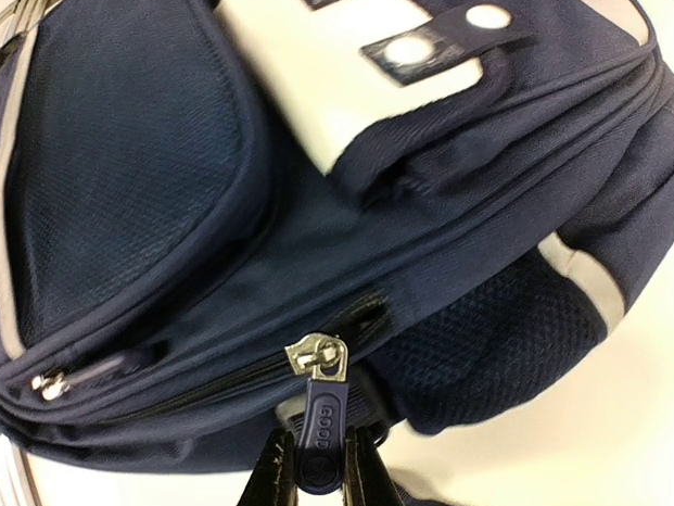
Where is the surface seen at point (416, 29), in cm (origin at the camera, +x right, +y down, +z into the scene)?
(2.6, -7.1, 10.3)

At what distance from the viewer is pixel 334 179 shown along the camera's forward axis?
0.319ft

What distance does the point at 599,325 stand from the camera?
0.099 m

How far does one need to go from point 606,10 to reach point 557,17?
8.92 inches

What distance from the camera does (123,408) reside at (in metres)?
0.098

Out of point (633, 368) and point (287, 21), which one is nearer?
point (287, 21)

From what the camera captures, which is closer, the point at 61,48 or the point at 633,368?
the point at 61,48

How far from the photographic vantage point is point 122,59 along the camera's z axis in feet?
0.395

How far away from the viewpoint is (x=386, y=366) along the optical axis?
10.7 centimetres

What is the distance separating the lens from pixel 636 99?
10.0cm

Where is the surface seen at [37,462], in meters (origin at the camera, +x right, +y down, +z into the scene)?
(-0.238, 0.168, 0.198)

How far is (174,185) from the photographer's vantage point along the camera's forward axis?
0.099 m

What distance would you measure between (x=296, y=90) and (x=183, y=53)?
5.0 centimetres

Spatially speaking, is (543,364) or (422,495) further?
(422,495)

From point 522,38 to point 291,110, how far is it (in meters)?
0.080

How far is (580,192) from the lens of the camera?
0.103 meters

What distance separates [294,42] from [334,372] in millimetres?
102
